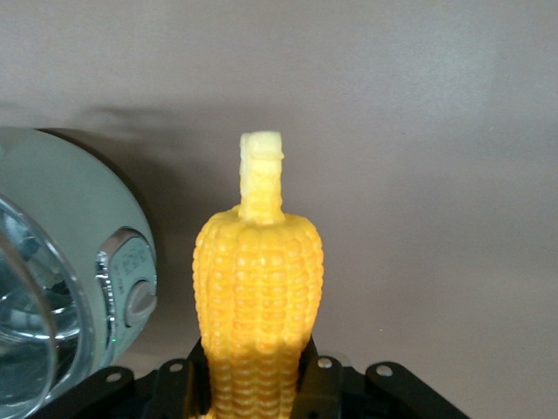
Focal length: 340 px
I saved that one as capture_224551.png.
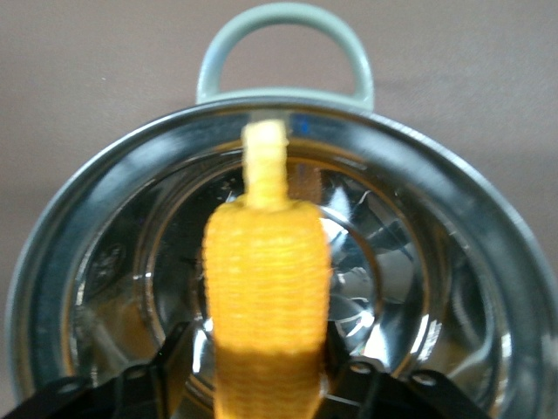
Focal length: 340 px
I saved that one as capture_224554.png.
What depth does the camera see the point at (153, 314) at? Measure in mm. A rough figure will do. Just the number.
207

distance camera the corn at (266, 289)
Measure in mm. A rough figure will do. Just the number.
133

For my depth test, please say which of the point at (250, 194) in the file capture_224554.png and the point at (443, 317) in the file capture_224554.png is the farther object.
point at (443, 317) in the file capture_224554.png

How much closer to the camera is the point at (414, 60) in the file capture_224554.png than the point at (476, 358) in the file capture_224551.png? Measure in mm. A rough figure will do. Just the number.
149

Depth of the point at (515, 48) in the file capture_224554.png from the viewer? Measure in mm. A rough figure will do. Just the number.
230

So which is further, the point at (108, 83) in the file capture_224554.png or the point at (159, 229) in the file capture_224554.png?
point at (108, 83) in the file capture_224554.png

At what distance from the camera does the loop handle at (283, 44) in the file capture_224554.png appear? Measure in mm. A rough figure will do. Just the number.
243

